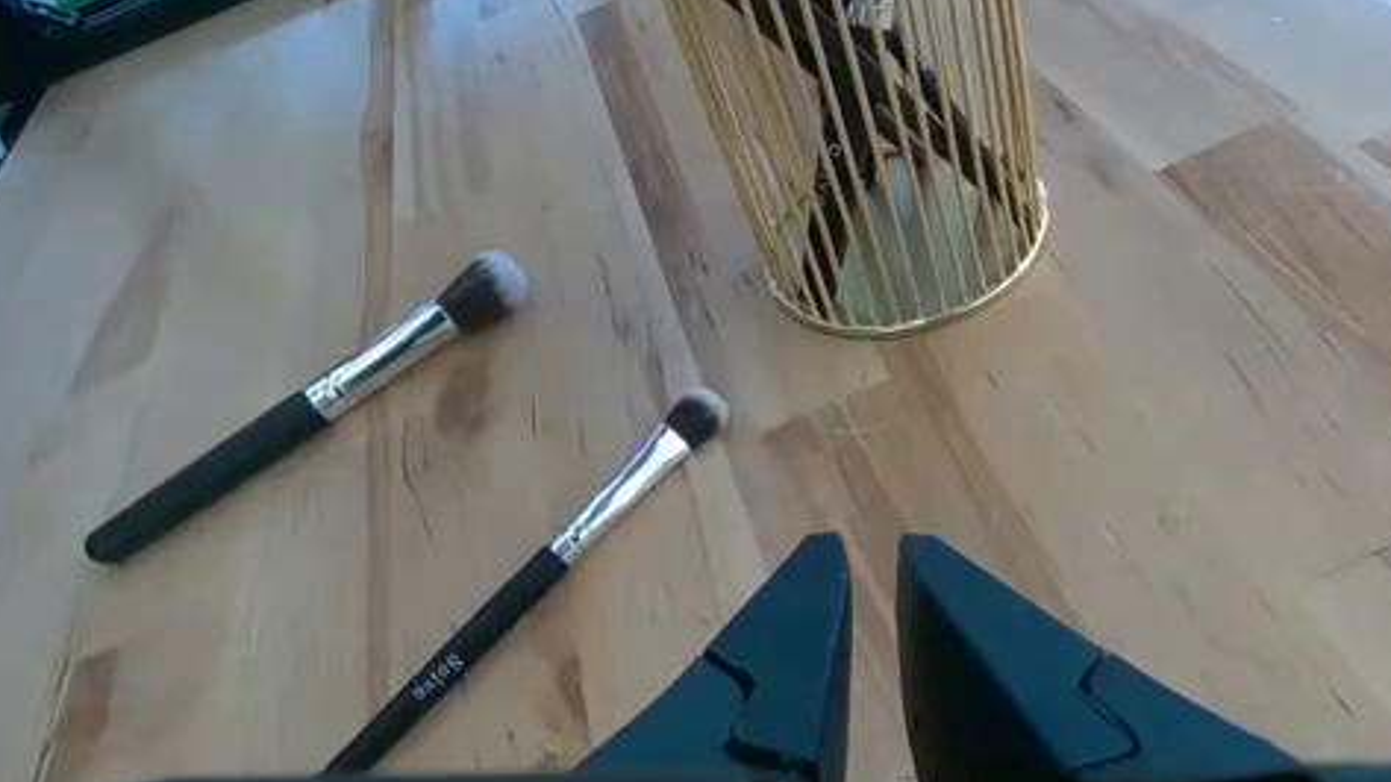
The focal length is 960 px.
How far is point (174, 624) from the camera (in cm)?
24.7
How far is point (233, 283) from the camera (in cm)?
35.8
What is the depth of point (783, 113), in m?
0.210
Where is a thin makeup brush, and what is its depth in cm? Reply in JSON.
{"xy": [486, 292], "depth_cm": 29.0}
